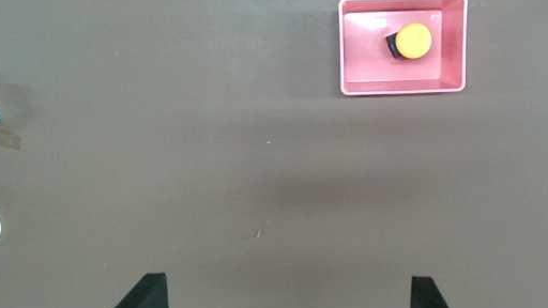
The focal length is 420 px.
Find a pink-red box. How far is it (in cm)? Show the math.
Pixel: (371, 73)
Edge pixels: (340, 46), (465, 42)
Apparent span = √((465 − 340)² + (46 − 42)²) = 125 px
Real span ≈ 15.4 cm
Depth = focal length × real span ÷ apparent span = 420 × 15.4 ÷ 125 = 51.7 cm
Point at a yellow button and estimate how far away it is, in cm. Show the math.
Pixel: (414, 37)
Edge pixels: (395, 40), (431, 40)
Apparent span = 431 − 395 = 36 px
Real span ≈ 4.1 cm
Depth = focal length × real span ÷ apparent span = 420 × 4.1 ÷ 36 = 47.8 cm
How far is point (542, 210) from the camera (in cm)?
58.4
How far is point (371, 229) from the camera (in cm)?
58.7
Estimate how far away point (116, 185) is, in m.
0.572
